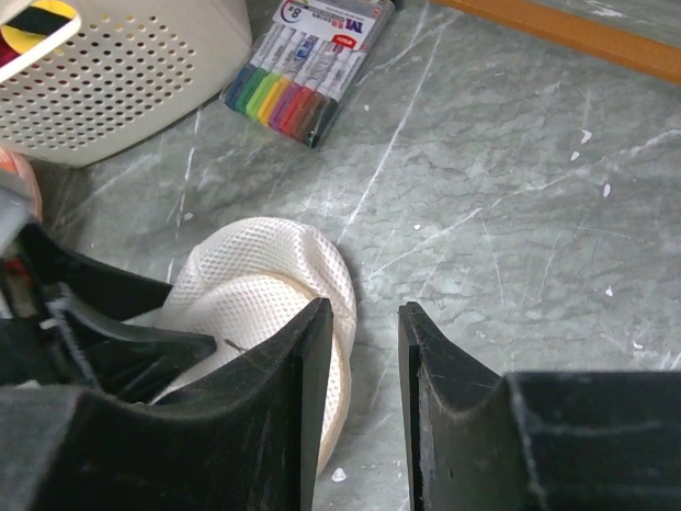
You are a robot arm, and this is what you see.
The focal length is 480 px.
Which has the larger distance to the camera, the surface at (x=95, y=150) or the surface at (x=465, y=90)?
surface at (x=95, y=150)
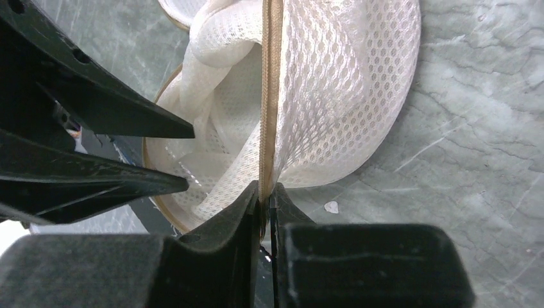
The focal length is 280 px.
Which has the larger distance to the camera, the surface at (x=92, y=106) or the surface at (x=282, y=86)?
surface at (x=92, y=106)
